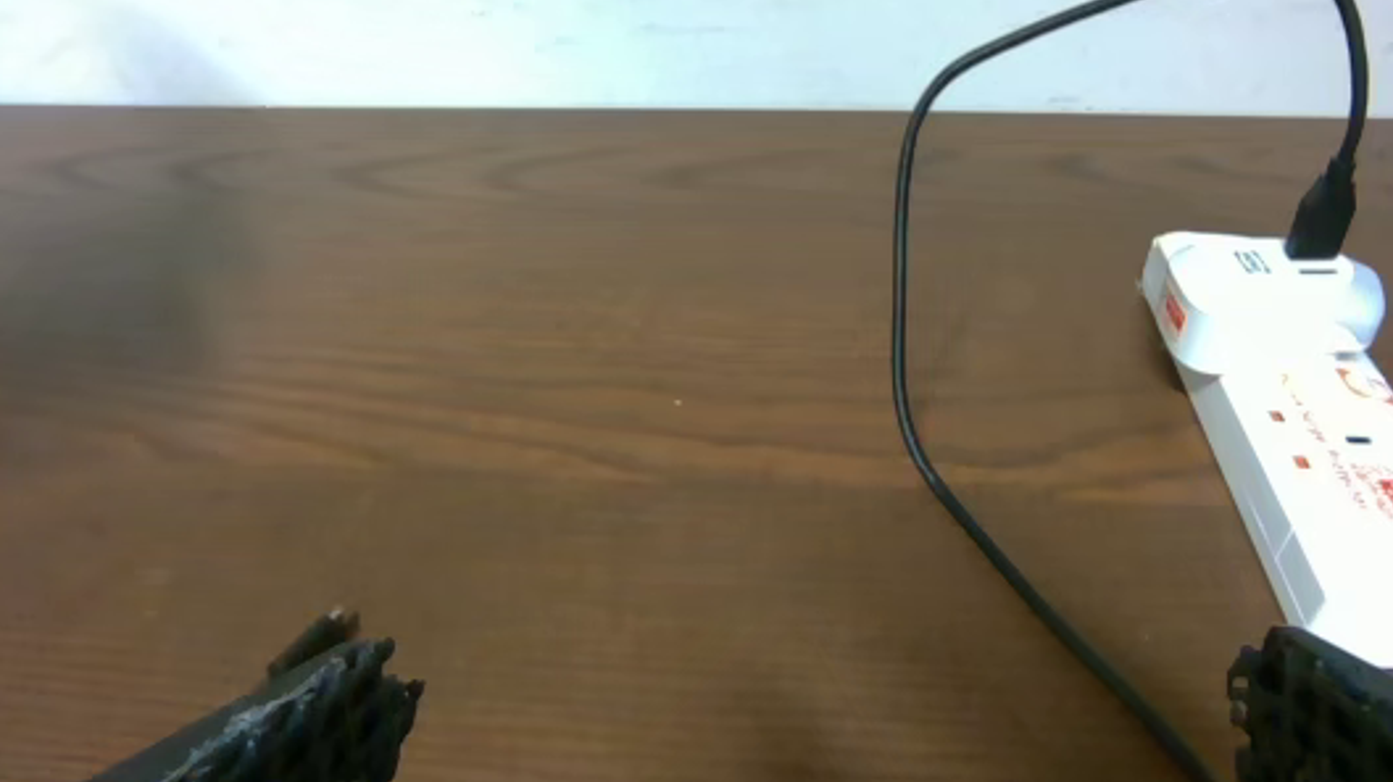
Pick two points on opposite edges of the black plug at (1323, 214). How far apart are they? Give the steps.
Actual size: about 3.4 cm
Edge pixels: (1309, 259), (1342, 159)
Size in the image = sqrt((1342 - 1309)^2 + (259 - 159)^2) = 105 px
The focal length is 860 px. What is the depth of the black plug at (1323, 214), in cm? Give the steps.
Depth = focal length * actual size / size in the image = 860 * 3.4 / 105 = 27.8 cm
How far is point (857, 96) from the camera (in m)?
0.564
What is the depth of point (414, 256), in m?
0.434
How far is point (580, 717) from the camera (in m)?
0.235
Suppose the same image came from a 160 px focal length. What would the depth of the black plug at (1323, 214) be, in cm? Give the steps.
Depth = focal length * actual size / size in the image = 160 * 3.4 / 105 = 5.2 cm
